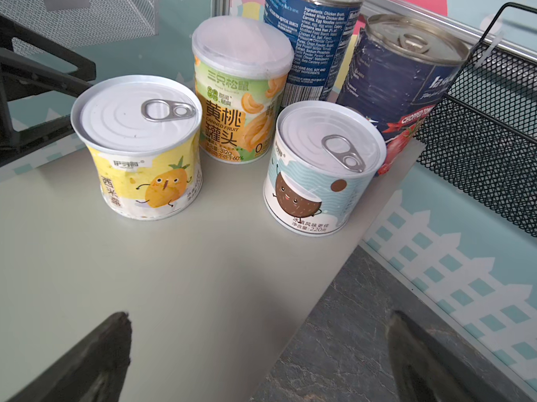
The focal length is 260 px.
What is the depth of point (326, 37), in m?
0.217
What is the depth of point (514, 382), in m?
0.501
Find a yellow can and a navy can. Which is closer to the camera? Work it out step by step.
Yellow can: at (138, 114), depth ~ 16.3 cm
Navy can: at (312, 0), depth ~ 19.9 cm
Compare the depths: 16.3 < 19.9
Closer: yellow can
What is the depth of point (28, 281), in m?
0.149
